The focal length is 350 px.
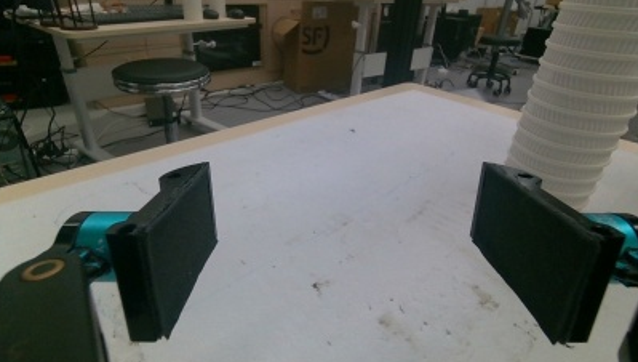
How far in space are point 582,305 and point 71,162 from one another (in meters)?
1.903

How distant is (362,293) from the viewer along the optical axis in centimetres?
24.0

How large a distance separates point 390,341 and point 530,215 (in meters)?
0.157

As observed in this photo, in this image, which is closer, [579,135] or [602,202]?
[579,135]

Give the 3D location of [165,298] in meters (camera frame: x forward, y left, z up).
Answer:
(0.073, 0.032, -0.025)

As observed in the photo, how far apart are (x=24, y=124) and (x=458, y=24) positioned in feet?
13.785

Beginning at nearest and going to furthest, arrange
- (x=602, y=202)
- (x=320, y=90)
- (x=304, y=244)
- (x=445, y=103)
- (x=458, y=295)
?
(x=458, y=295) < (x=304, y=244) < (x=602, y=202) < (x=445, y=103) < (x=320, y=90)

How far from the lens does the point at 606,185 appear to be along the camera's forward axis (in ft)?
1.294

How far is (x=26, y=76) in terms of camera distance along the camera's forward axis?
2.112m

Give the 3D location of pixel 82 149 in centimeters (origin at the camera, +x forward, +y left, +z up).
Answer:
(161.8, 112.4, 14.8)

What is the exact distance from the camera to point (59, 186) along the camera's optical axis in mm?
333

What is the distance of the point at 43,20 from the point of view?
46.05 inches

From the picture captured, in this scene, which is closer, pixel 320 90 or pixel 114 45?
pixel 114 45

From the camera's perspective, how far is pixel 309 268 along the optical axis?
25.8 cm

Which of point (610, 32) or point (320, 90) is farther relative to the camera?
point (320, 90)

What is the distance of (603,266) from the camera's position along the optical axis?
2.51 inches

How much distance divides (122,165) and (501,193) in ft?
1.261

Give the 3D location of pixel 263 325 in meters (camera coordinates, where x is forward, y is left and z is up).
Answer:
(0.214, 0.035, -0.089)

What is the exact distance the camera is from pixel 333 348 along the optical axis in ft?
0.668

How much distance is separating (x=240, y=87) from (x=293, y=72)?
442 mm

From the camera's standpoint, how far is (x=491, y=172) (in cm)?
9.8

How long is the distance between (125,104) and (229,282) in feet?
7.868

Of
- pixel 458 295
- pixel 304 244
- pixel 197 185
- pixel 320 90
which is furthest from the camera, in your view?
pixel 320 90
